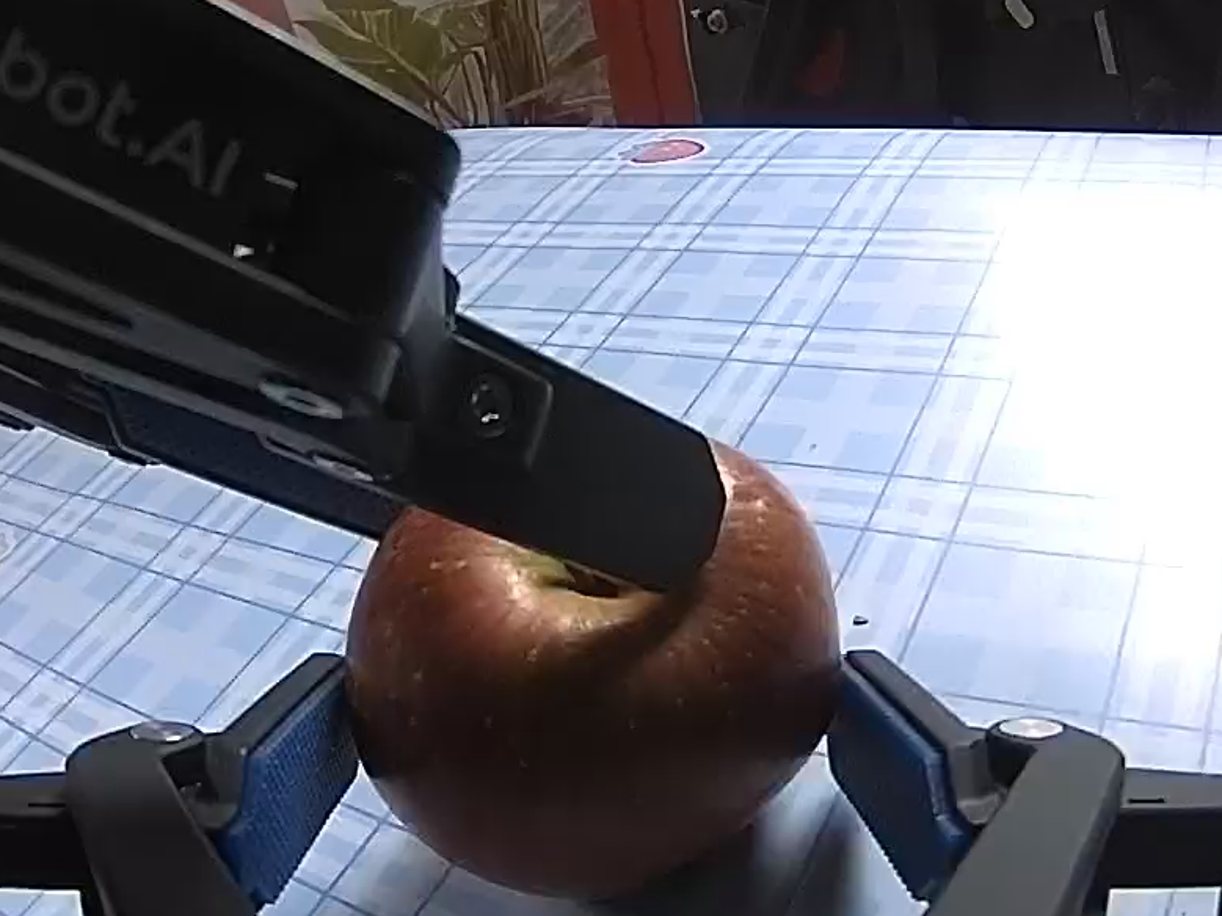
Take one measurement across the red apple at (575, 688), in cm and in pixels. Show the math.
Actual span ≈ 5.5 cm
Endpoints: (355, 734), (836, 635)
Span in the image = sqrt((836 - 355)^2 + (734 - 635)^2) = 491 px
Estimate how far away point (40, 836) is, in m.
0.083
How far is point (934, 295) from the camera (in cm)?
27.1
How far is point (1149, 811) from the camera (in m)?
0.085
